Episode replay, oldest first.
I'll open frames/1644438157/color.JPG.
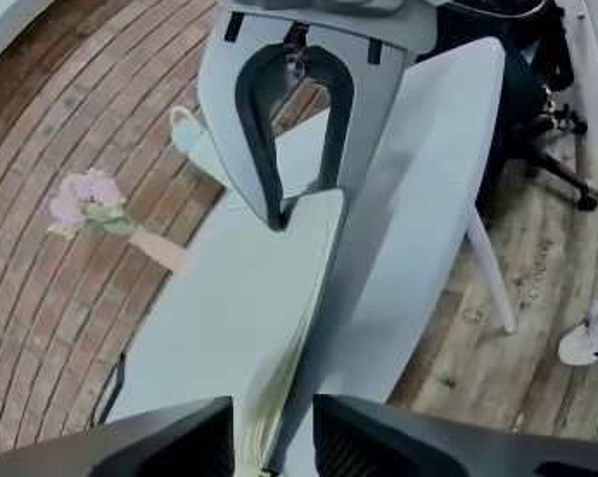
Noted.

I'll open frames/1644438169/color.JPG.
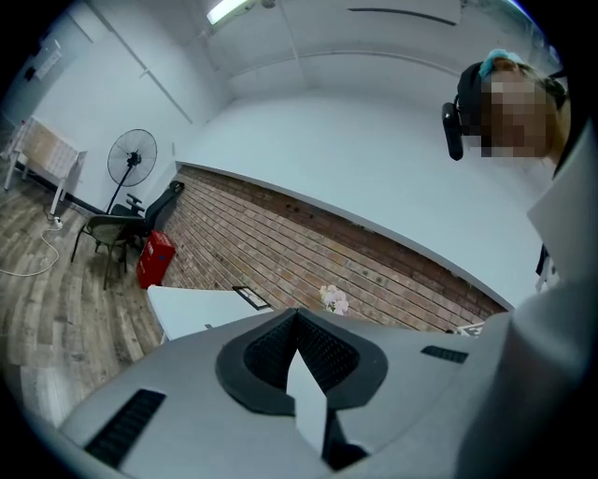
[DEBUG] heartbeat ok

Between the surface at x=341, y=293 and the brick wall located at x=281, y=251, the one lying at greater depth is the brick wall located at x=281, y=251.
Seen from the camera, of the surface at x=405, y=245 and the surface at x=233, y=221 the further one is the surface at x=233, y=221.
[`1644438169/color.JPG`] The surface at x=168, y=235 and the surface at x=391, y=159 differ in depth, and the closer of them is the surface at x=391, y=159.
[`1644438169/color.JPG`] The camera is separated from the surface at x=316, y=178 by 0.854 m.
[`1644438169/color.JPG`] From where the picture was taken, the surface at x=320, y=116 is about 1.079 m away.
